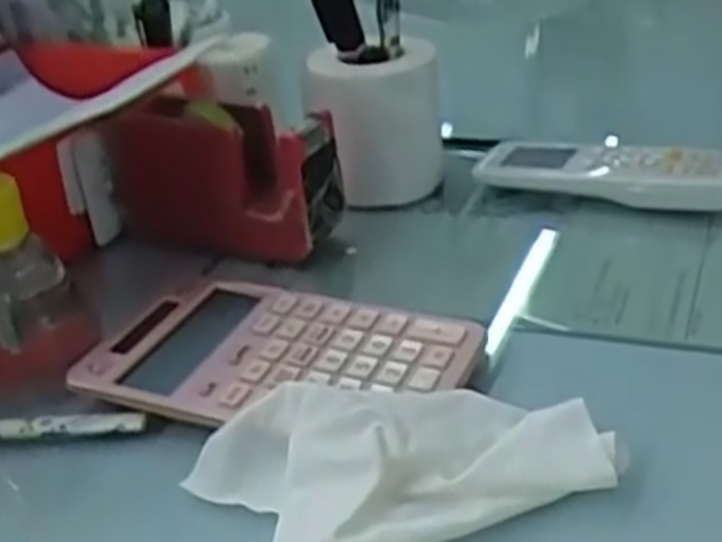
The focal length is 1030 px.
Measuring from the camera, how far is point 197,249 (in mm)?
626

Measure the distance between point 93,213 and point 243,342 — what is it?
0.597ft

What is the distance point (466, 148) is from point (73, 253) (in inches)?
10.94

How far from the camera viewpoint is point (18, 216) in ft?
1.611

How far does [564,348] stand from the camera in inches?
20.10

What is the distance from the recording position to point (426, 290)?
60.5 centimetres

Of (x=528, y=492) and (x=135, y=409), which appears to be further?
(x=135, y=409)

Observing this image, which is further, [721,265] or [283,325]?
[721,265]

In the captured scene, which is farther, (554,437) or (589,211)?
(589,211)

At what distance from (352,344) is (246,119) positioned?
0.175 metres

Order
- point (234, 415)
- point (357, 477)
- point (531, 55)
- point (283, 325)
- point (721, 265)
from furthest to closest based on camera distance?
point (531, 55), point (721, 265), point (283, 325), point (234, 415), point (357, 477)

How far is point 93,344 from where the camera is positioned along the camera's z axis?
1.693 ft

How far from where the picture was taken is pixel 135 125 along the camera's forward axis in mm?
579

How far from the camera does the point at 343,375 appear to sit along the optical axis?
1.532 ft

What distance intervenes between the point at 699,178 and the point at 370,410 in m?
0.274

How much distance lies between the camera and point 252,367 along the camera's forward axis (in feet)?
1.562

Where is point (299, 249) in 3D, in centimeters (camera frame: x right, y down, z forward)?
(-3.5, -1.2, 58.0)

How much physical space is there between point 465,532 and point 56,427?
0.196m

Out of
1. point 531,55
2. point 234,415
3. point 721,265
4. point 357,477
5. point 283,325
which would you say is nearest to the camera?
point 357,477

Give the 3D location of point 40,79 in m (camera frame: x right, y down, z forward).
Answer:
(-0.237, -0.142, 0.764)

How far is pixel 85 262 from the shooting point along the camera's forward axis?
0.635 metres

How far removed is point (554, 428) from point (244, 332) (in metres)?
0.165

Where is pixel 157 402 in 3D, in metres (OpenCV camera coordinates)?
(-0.092, 0.059, 0.465)
